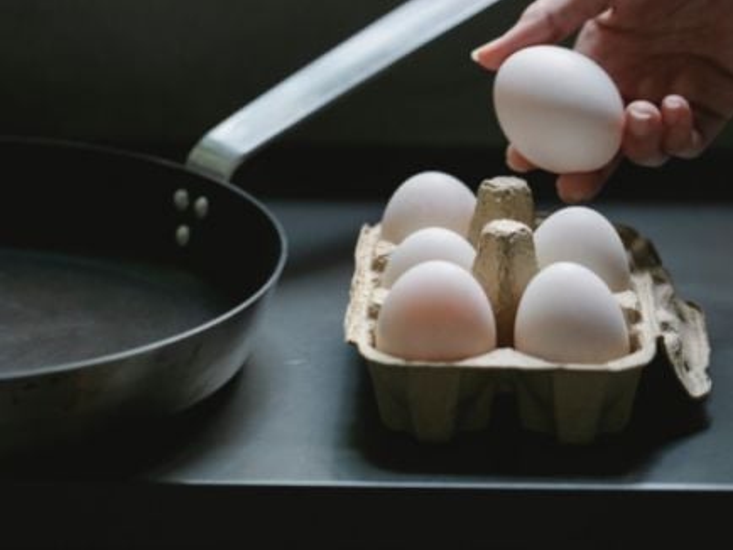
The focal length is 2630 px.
The white egg at column 558, row 108 width? In cm, please. A rough figure will do. Say it as you would aloud.
Answer: four centimetres
Could you tell me the width of the cardboard egg carton at column 507, row 366? In cm, please. A rough figure will do. Say it as you would aloud.
Answer: nine centimetres
Which of the pan handle at column 363, row 59 and the cardboard egg carton at column 507, row 366 is at the greater distance from the camera?
Answer: the pan handle
